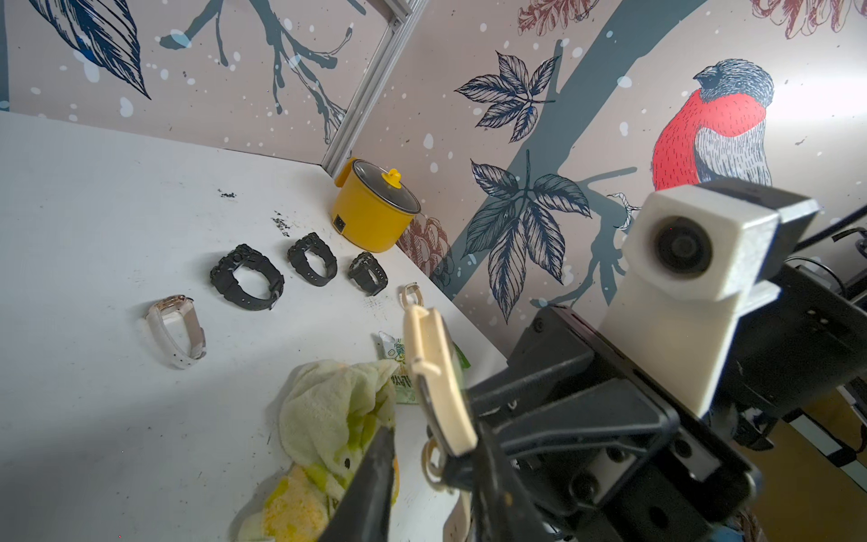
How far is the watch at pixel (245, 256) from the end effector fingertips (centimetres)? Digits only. 37.0
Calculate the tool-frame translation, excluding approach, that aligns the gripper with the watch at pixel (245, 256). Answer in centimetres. left by 23.1; down by 7.4
